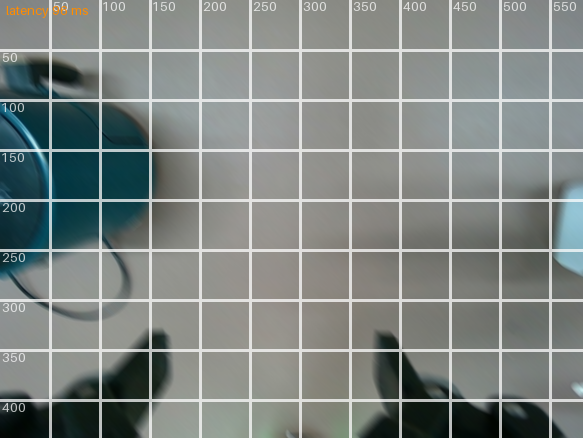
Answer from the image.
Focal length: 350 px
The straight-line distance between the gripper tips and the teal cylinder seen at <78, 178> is 0.353 m.
